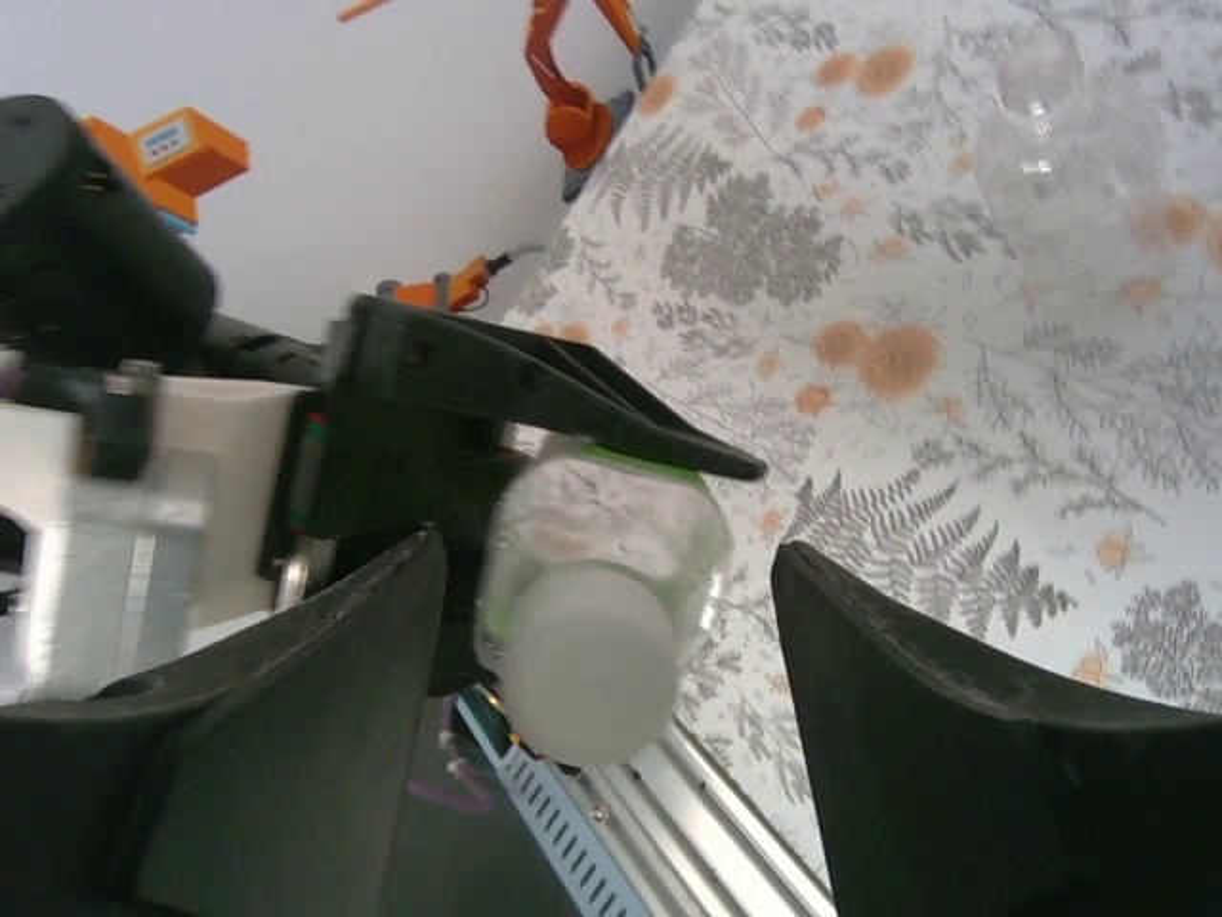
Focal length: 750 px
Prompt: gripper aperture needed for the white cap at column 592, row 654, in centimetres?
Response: 3.0 cm

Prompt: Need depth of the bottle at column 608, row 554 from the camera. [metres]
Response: 0.159 m

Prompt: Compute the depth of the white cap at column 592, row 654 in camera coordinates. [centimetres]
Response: 13.0 cm

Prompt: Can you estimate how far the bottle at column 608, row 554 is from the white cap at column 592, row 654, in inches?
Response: 1.3 in

